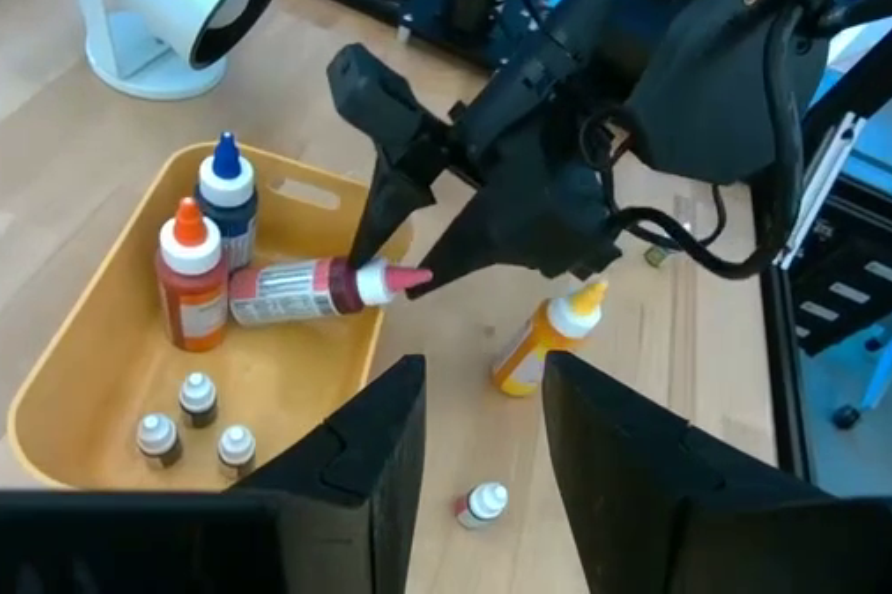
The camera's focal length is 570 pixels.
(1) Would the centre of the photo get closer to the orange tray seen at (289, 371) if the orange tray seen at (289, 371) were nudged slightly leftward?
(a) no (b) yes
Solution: a
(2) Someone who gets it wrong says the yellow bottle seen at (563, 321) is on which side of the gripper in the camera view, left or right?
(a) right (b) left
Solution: b
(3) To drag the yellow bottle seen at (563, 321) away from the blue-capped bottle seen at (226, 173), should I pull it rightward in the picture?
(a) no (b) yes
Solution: b
